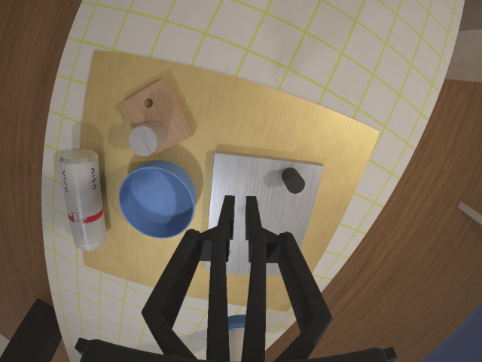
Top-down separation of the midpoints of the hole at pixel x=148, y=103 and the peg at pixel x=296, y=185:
7.4 in
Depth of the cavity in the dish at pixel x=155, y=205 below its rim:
1.2 in
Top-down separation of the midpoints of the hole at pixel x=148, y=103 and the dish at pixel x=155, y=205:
4.7 in
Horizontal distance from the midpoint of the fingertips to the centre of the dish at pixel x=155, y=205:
4.3 in
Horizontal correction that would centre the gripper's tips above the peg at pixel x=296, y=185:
2.7 in
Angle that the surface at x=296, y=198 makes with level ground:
0°
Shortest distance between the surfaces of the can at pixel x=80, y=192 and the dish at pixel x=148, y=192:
1.3 in
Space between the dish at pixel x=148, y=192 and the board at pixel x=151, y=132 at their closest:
0.2 in
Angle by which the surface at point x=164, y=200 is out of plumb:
90°
